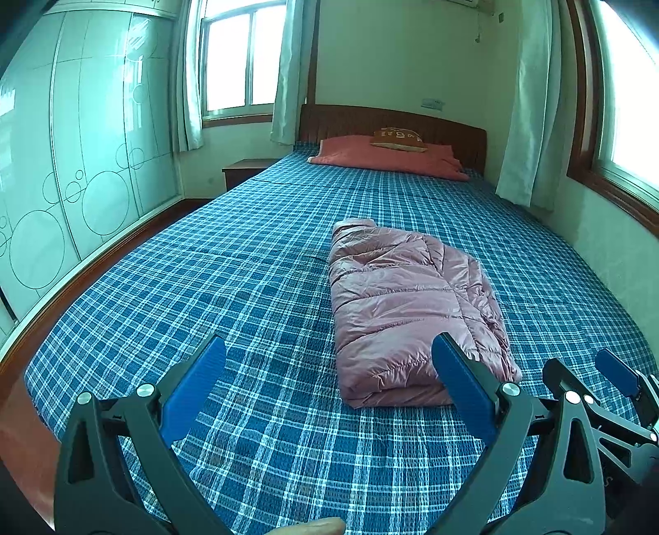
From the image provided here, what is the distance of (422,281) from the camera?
32.3 cm

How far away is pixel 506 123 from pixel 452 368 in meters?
2.10

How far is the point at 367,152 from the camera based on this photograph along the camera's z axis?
58.71 inches

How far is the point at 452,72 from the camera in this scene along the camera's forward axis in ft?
4.74

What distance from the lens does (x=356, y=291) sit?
1.034 ft

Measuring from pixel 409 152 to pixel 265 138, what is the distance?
47.25 inches

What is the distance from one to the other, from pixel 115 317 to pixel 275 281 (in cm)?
30.5

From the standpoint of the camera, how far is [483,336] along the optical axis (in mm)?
240

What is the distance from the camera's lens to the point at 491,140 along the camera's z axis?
5.137ft

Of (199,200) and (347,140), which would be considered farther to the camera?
(199,200)

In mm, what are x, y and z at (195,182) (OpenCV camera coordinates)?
(-1334, -840, 2196)

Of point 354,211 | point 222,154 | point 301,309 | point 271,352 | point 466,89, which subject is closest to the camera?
point 271,352

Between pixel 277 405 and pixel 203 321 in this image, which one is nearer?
pixel 277 405

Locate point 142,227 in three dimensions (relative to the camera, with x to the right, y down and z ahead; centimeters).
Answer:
(-163.1, -34.8, 178.2)

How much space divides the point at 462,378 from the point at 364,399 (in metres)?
0.18

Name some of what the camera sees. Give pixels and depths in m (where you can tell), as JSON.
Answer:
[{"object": "red pillow", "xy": [387, 158], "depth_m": 1.451}, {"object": "small brown cushion", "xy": [397, 138], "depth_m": 1.474}, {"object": "pink quilted puffer jacket", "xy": [407, 304], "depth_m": 0.285}, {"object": "nightstand", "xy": [243, 168], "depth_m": 1.710}, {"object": "glass wardrobe", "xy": [82, 164]}, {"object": "blue plaid bed", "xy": [247, 288], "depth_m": 0.415}]

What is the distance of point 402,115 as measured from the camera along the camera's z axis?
1.67m

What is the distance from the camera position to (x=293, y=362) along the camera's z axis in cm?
29.8
